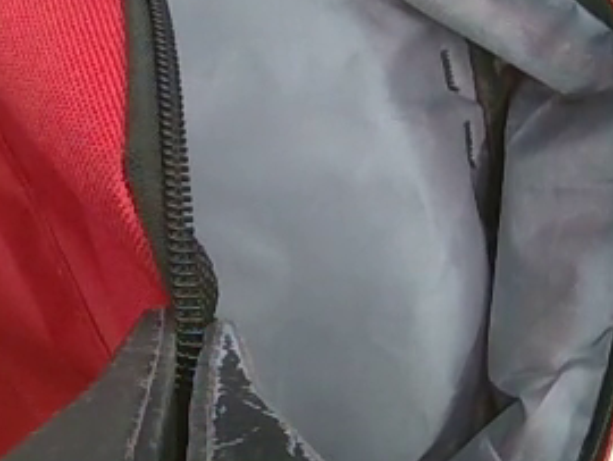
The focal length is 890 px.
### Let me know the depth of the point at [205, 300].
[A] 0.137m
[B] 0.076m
A

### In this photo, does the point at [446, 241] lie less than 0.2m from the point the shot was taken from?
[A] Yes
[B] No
B

